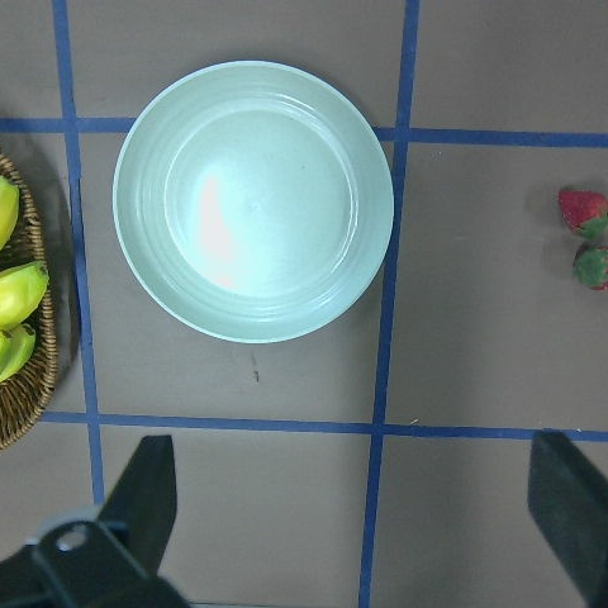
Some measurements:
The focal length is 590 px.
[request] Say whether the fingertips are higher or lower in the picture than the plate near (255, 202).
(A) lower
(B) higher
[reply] (A)
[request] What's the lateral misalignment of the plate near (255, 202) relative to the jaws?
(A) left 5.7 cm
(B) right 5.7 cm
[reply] (A)
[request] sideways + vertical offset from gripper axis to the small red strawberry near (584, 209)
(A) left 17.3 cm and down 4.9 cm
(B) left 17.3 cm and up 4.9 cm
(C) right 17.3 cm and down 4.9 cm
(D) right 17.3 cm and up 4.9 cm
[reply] (D)
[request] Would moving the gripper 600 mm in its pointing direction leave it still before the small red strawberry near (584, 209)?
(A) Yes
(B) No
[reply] (B)
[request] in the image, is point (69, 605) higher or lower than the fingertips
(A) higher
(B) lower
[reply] (B)
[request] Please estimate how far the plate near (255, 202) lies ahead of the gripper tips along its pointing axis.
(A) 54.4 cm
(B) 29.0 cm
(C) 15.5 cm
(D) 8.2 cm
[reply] (B)
